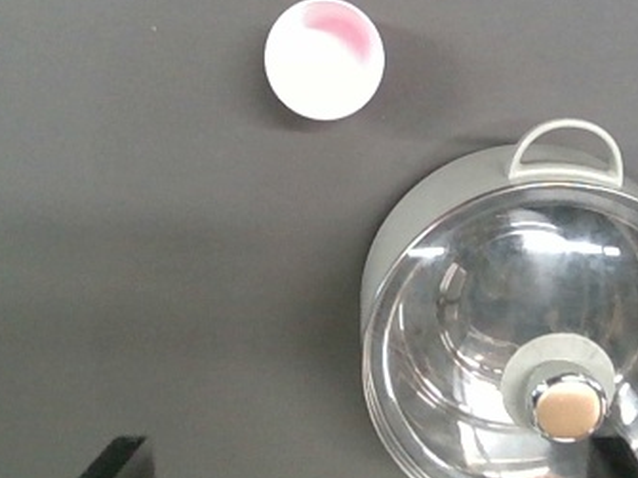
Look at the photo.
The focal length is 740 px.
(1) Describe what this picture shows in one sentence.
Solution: A pale pot with a clear lid and a small round white item with a pink patch sit on a plain grey surface, with dark gripper tips at the bottom edge.
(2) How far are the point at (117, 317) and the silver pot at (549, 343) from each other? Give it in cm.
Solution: ~35.4 centimeters
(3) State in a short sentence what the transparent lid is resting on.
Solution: The transparent lid is on the pale pot.
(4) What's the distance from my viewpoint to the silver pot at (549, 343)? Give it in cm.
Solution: ~42.4 centimeters
